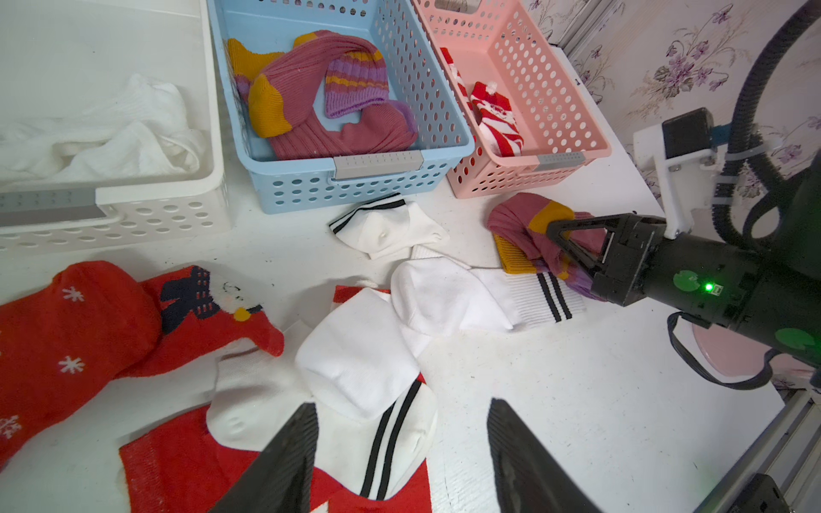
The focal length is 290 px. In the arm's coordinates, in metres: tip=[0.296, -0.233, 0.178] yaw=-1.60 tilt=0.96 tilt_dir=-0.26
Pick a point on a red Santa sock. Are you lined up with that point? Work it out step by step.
Red Santa sock: pixel (79, 329)
Where the gripper would land if lowered vertically: (347, 409)
Offset right in the picture ≈ -0.172 m
Offset up in the picture ≈ 0.043 m
Picture right, in the arm's axes = (cos(yaw), sin(yaw)) = (cos(-1.60), sin(-1.60)) = (-0.029, -1.000)
Picture up, in the arm's axes = (-sin(yaw), cos(yaw)) = (1.000, -0.029)
Move = offset right · picture right + offset up · picture up = -0.172 · (-0.029, -1.000) + 0.043 · (1.000, -0.029) = (0.048, 0.171) m
Goal = tip + move = (0.296, -0.233) + (0.048, 0.171) = (0.344, -0.062) m
Distance to move = √(0.048² + 0.171²) = 0.178 m
Lined up (within 0.02 m)? 0.178 ≥ 0.02, so no
